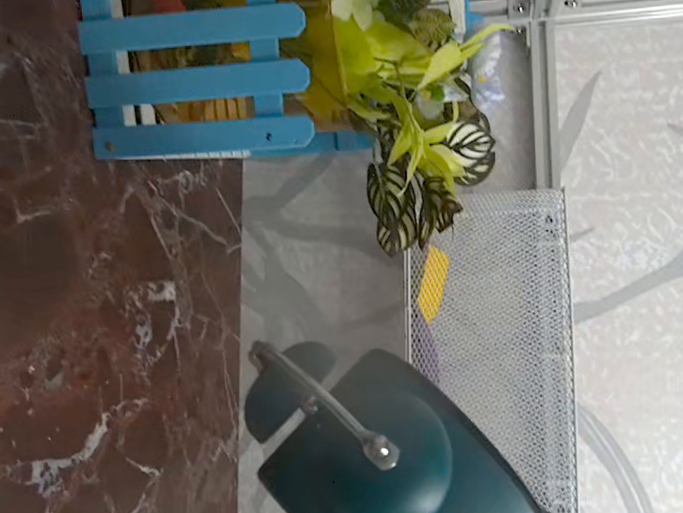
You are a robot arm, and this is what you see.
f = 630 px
Q1. how far apart the spot at x=561, y=351 and the spot at x=586, y=54
Use meters. Roughly is fine.
A1. 0.37 m

Q2. how far is it the spot at x=370, y=191 to the spot at x=14, y=339
Use meters. Roughly is fine.
A2. 0.32 m

Q3. Tell me whether the spot at x=561, y=351 is closer to the camera than the spot at x=37, y=152. True or false?
A3. False

Q4. Tell me the distance from the viewpoint to the spot at x=428, y=98. Use meters. Roughly is fine.
A4. 0.53 m

Q5. What's the distance from my viewpoint to the spot at x=370, y=191? Use meters. Roughly is fine.
A5. 0.60 m

Q6. Answer this for the image: the spot at x=14, y=339 closer to the camera than the spot at x=586, y=54? True or false?
A6. True

Q7. Please determine how far apart the spot at x=283, y=251 and the spot at x=37, y=152 are. Use meters. Roughly is fine.
A7. 0.43 m

